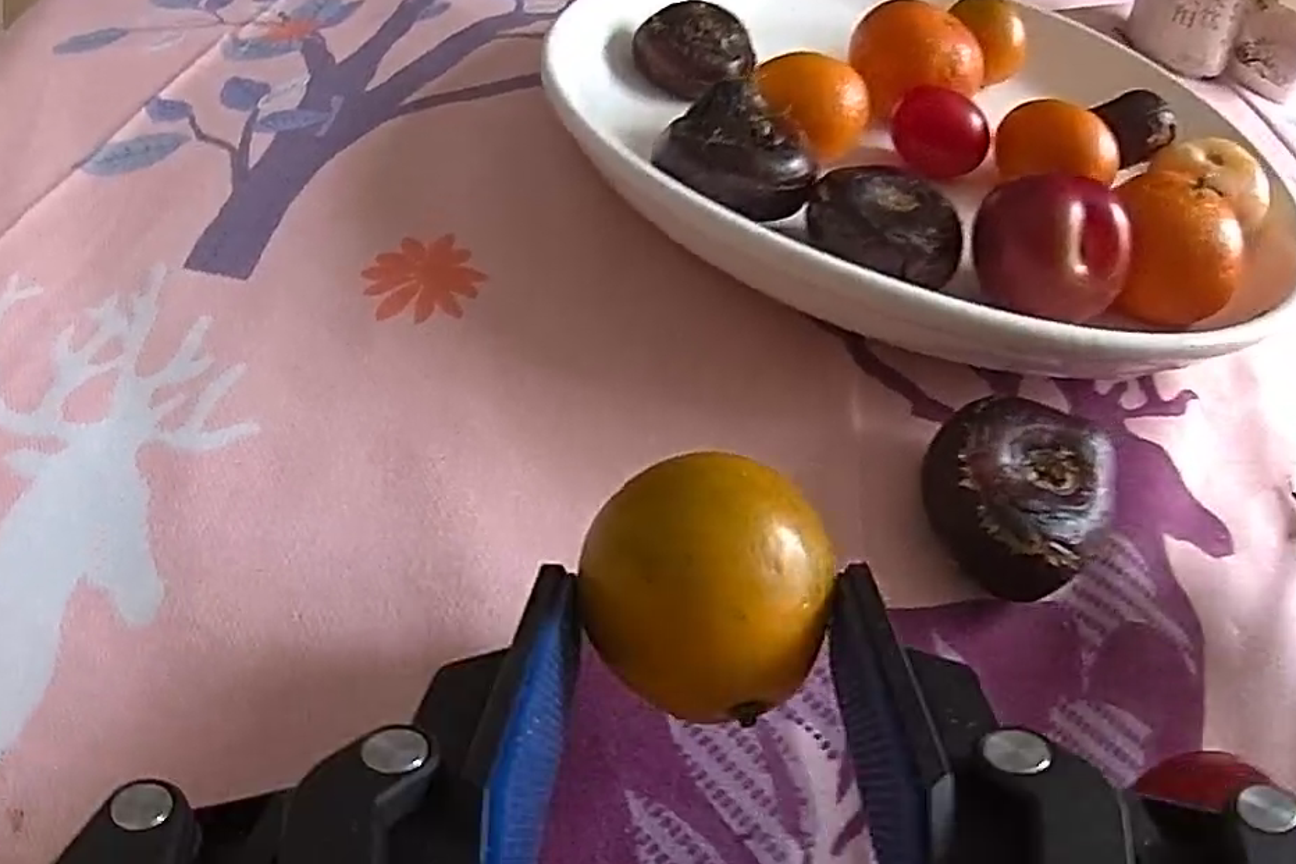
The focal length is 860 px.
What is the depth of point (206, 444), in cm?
16.5
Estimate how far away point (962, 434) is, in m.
0.163
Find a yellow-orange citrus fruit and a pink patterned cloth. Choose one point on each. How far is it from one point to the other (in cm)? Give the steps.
Yellow-orange citrus fruit: at (708, 585), depth ≈ 10.4 cm
Pink patterned cloth: at (159, 160), depth ≈ 24.1 cm
Gap in the image plane ≈ 20.9 cm
Depth gap = 24.1 - 10.4 = 13.7 cm
Total distance = √(gap in the image plane² + depth gap²) = √(20.9² + 13.7²) = 25.0 cm
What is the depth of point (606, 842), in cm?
12.2
